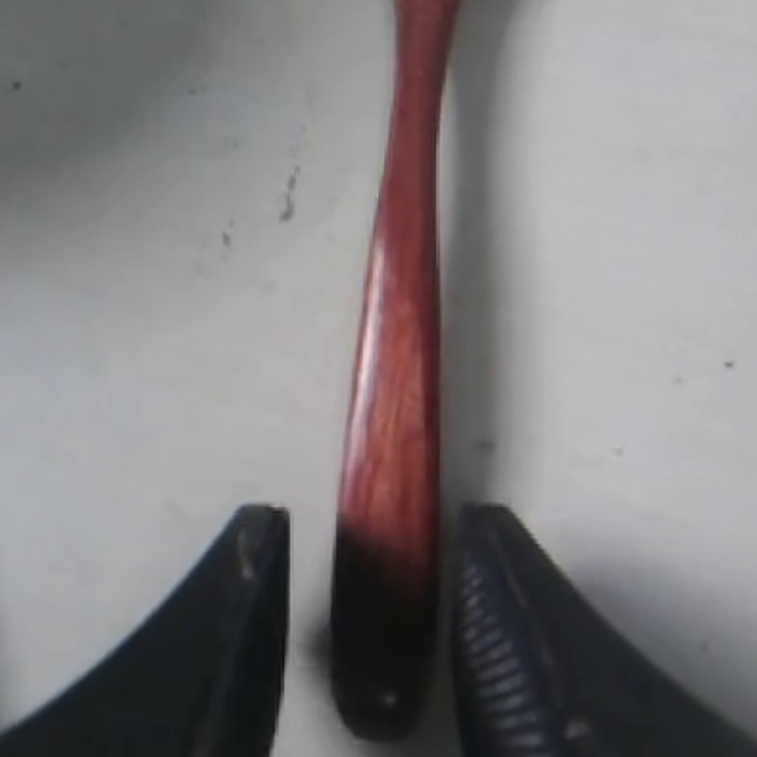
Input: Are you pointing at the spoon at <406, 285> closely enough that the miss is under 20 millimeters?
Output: Nope
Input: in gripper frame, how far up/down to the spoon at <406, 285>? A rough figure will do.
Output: 3 centimeters up.
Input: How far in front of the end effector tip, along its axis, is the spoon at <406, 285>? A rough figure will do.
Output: Approx. 2 centimeters.
